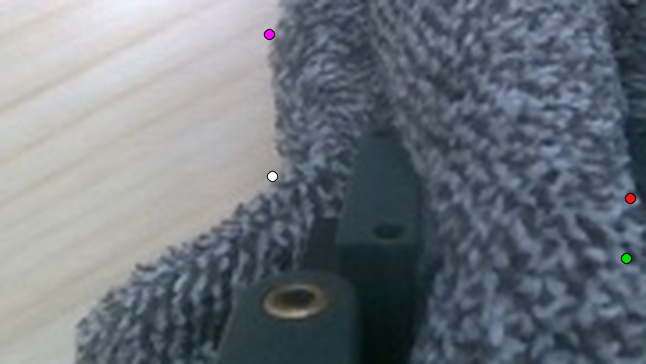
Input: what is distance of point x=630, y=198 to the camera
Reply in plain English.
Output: Along the camera's viewing axis, point x=630, y=198 is 2.9 in out.
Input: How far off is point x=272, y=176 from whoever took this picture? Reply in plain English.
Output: The camera is separated from point x=272, y=176 by 6.2 in.
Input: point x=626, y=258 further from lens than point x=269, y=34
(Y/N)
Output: N
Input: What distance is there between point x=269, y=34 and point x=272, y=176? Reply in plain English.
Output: Straight-line distance, point x=269, y=34 to point x=272, y=176: 1.5 in.
